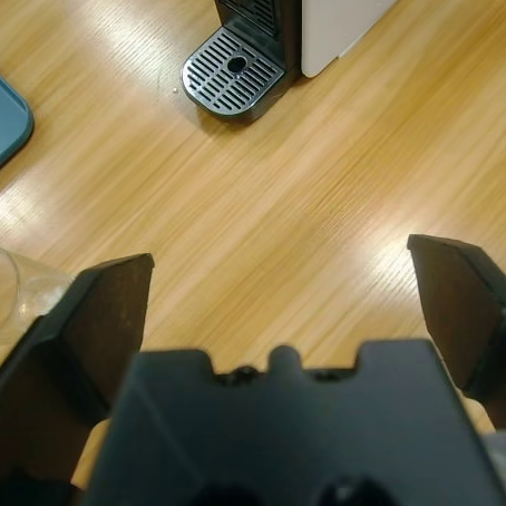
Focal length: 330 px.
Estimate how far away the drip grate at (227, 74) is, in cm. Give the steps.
True span ≈ 7.4 cm
Opposite edges: (200, 102), (255, 48)
Apparent span = √((255 - 200)² + (102 - 48)²) = 77 px
Depth = focal length × true span / apparent span = 330 × 7.4 / 77 = 31.7 cm
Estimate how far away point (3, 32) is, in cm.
35.8
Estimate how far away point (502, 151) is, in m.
0.308
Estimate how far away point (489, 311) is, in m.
0.078
